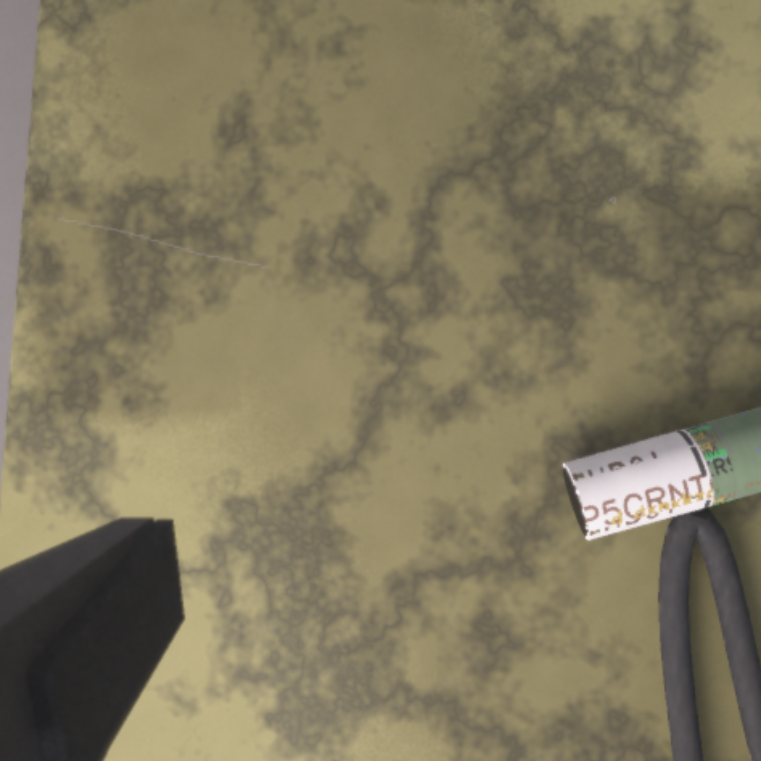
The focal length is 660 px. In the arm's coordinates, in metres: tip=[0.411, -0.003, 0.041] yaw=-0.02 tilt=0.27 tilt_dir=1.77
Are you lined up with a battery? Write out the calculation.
Battery: pixel (721, 460)
Where the gripper would land: (481, 493)
Error right in the picture ≈ 0.052 m
Error up in the picture ≈ 0.009 m
Picture right, in the arm's axes = (cos(yaw), sin(yaw)) = (cos(-0.02), sin(-0.02)) = (1.000, -0.020)
Picture up, in the arm's axes = (-sin(yaw), cos(yaw)) = (0.020, 1.000)
Move = error right × picture right + error up × picture up = 0.052 × (1.000, -0.020) + 0.009 × (0.020, 1.000) = (0.052, 0.008) m
New position = tip + move = (0.411, -0.003) + (0.052, 0.008) = (0.463, 0.005) m
Distance to move = √(0.052² + 0.008²) = 0.053 m
Lined up (within 0.02 m)? 0.053 ≥ 0.02, so no
